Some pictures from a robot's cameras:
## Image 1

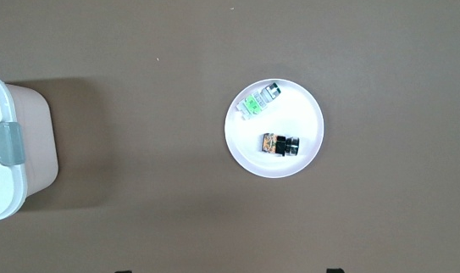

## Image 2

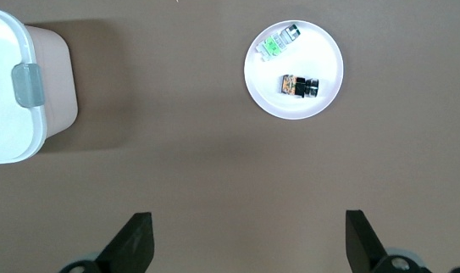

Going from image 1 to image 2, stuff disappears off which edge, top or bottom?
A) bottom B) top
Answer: B
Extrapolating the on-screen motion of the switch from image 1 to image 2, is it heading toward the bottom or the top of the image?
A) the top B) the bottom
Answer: A
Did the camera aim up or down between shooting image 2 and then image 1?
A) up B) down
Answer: A
